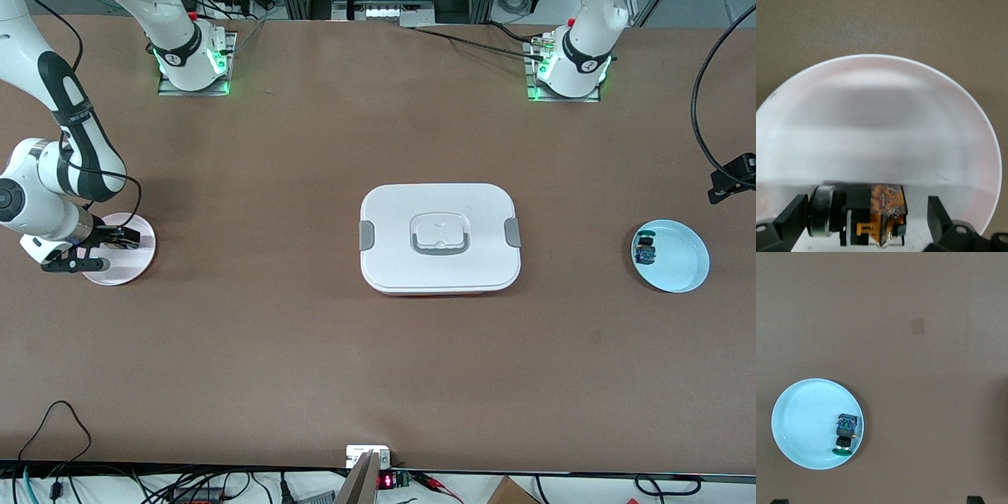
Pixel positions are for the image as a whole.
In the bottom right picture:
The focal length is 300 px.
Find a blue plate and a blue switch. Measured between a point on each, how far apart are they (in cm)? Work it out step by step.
Blue plate: at (805, 425), depth ≈ 60.6 cm
Blue switch: at (846, 433), depth ≈ 57.6 cm
Offset in the image plane ≈ 9.1 cm
Depth offset = 60.6 - 57.6 = 3.0 cm
Total distance = √(offset in the image plane² + depth offset²) = √(9.1² + 3.0²) = 9.6 cm
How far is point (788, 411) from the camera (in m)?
0.60
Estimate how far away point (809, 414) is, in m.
0.60
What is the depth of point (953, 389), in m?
0.59
